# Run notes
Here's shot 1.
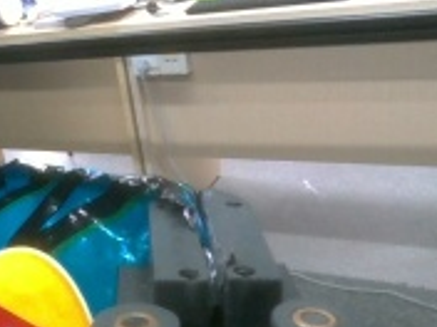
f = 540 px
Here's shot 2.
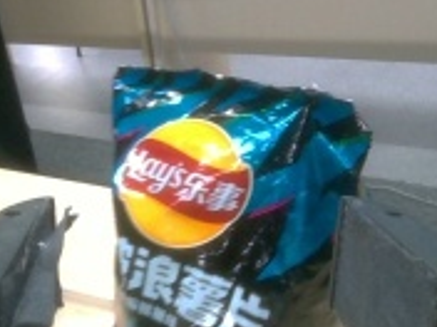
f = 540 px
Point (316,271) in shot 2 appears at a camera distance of 0.21 m.
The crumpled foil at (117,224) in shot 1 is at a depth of 0.13 m.
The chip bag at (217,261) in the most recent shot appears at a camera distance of 0.23 m.
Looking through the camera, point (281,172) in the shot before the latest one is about 2.26 m away.
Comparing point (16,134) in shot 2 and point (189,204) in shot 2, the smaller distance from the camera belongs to point (189,204) in shot 2.
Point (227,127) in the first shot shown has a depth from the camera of 1.59 m.
